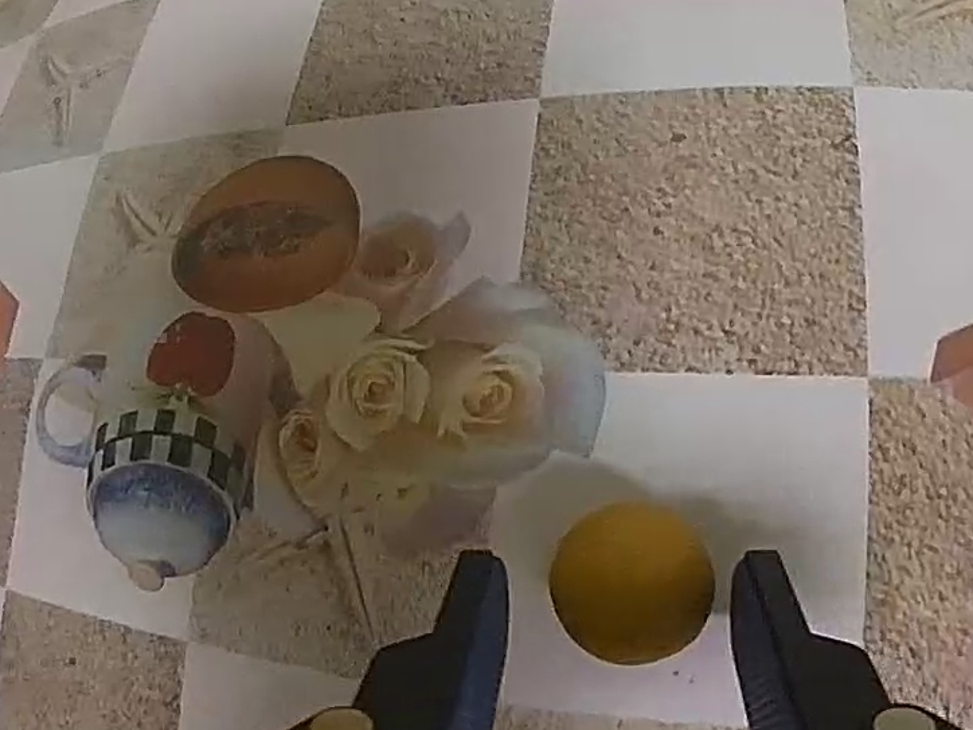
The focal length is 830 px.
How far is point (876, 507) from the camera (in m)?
0.13
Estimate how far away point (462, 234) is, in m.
0.17
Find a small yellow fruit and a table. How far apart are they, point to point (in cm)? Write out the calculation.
Small yellow fruit: pixel (632, 584), depth ≈ 12.0 cm
Table: pixel (710, 32), depth ≈ 17.0 cm
Gap across the image ≈ 10.7 cm
Depth gap = 17.0 − 12.0 = 5.0 cm
Total distance = √(gap across the image² + depth gap²) = √(10.7² + 5.0²) = 11.8 cm
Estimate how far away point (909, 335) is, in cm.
14.2
